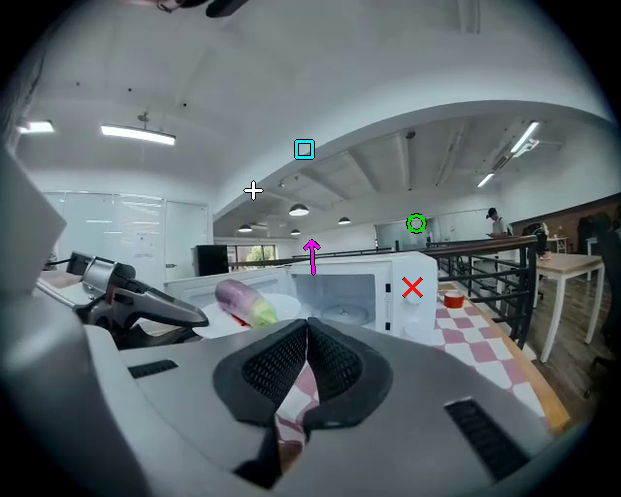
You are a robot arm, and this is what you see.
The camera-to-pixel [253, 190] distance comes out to 2.2 m.
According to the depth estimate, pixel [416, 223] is 4.5 m from the camera.
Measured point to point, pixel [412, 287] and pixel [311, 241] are 5.4 m apart.
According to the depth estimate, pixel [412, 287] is 0.3 m from the camera.
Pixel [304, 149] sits 1.5 m from the camera.
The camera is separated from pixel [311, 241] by 5.6 m.
